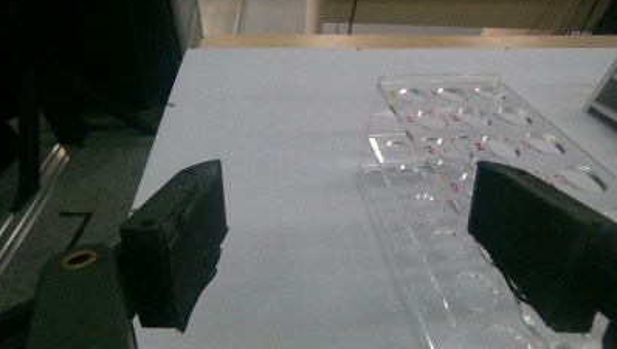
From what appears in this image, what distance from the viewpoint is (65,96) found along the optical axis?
1.225 metres

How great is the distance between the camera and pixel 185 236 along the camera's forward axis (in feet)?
0.238

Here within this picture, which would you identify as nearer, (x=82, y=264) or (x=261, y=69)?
(x=82, y=264)

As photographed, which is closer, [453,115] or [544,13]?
[453,115]

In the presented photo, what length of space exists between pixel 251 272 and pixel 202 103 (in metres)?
0.180

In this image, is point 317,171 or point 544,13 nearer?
point 317,171

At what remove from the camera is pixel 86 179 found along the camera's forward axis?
3.926ft

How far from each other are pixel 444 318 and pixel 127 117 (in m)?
1.421

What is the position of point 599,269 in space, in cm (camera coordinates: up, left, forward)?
(-1.8, -5.4, 6.2)

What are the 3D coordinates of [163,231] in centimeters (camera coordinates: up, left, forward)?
(-1.1, 2.8, 6.5)

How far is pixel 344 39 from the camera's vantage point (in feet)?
1.574

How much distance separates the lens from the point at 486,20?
1.509m

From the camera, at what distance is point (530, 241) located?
7.4cm

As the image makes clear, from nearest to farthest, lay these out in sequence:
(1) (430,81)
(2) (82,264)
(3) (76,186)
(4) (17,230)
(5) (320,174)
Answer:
1. (2) (82,264)
2. (1) (430,81)
3. (5) (320,174)
4. (4) (17,230)
5. (3) (76,186)

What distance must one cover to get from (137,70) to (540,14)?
68.32 inches

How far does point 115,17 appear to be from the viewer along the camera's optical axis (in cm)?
116.5

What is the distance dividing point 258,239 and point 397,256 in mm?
80

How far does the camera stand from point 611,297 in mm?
60

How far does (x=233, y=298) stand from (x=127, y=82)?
140.3 centimetres

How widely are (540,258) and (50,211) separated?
4.402ft

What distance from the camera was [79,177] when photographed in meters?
1.204

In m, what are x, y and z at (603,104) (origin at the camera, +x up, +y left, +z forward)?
(0.064, -0.272, 0.304)

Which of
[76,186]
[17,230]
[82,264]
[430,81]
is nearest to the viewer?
[82,264]
